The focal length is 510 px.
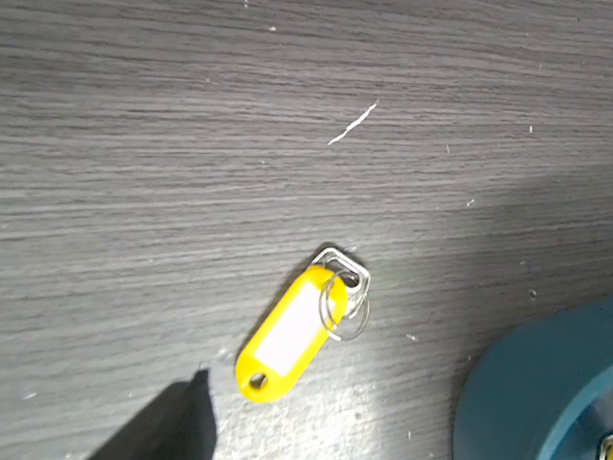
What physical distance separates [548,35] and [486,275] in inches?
4.14

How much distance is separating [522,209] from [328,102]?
0.328ft

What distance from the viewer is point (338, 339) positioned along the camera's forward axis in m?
0.208

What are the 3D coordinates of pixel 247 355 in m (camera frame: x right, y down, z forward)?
(-0.018, 0.039, 0.200)

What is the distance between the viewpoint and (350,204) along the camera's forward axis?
0.200 meters

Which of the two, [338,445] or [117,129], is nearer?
[117,129]

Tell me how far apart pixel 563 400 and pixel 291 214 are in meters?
0.109

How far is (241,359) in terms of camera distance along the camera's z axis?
0.656 feet

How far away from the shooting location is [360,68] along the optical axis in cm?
19.0

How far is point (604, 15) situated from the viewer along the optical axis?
0.690 ft

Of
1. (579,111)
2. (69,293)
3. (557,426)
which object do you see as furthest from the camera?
(579,111)

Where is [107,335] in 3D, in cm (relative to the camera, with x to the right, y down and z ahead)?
(-6.0, 2.9, 19.0)

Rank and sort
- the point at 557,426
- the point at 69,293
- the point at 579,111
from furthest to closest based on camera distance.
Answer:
the point at 579,111 > the point at 69,293 > the point at 557,426

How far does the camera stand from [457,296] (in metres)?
0.219

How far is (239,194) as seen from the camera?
190mm

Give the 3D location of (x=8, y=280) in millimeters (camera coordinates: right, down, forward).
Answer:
(-85, 11, 180)

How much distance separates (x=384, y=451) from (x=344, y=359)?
4.2cm

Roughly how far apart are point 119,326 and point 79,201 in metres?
0.040

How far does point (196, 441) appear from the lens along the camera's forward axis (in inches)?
4.16

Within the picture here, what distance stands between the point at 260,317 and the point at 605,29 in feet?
0.642

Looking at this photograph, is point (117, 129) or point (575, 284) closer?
point (117, 129)

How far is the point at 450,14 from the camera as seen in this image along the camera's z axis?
0.636ft

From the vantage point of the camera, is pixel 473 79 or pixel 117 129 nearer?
pixel 117 129
